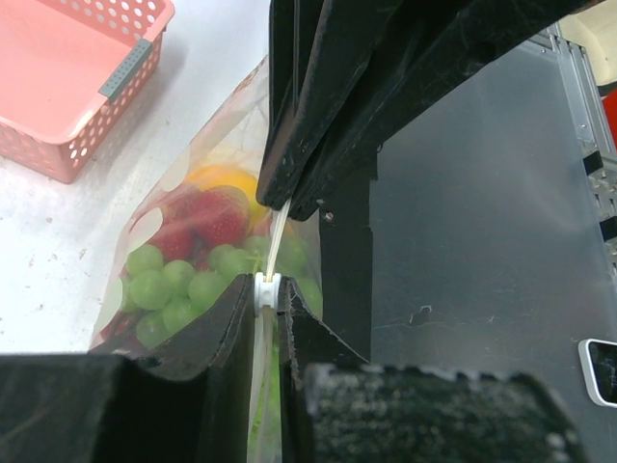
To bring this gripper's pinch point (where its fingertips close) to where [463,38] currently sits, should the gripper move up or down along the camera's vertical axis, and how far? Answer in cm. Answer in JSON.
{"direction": "up", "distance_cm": 6.6}

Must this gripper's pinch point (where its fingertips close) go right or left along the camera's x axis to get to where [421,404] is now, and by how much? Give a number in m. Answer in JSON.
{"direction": "right", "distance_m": 0.023}

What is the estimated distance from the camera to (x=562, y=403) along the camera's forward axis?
0.49 meters

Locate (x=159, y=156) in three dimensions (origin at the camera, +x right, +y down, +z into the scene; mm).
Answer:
(-159, -79, 435)

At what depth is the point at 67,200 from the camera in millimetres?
382

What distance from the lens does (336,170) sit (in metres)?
0.14

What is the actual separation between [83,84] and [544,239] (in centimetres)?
61.3

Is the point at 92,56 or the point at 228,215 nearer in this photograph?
the point at 228,215

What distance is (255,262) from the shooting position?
15.9 centimetres

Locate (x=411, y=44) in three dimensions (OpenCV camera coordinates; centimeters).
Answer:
(2.7, -5.0, 11.4)

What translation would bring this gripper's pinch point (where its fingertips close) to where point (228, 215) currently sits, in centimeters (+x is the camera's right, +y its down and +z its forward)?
(-1.8, -2.5, 2.2)

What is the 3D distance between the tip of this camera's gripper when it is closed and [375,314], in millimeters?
319

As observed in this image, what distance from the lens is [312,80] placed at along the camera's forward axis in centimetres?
11.4

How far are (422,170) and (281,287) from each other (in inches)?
18.56

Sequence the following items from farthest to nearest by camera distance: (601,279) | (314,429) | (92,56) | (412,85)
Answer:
(601,279) > (92,56) > (412,85) > (314,429)

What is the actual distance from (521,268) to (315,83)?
52.3 centimetres

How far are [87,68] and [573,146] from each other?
72.7 centimetres

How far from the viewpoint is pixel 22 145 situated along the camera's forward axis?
33.7 cm

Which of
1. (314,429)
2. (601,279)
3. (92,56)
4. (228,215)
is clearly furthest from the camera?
(601,279)

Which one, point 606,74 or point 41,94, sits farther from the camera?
point 606,74

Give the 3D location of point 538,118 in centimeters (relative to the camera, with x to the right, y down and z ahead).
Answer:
(37.6, -18.5, 70.6)

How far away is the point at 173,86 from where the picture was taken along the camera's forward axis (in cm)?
47.8

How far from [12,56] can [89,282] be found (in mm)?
265

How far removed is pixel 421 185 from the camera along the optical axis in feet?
1.80

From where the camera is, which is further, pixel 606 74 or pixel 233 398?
pixel 606 74

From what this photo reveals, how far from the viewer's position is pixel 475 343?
1.573ft

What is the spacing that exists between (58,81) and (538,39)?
2.702 feet
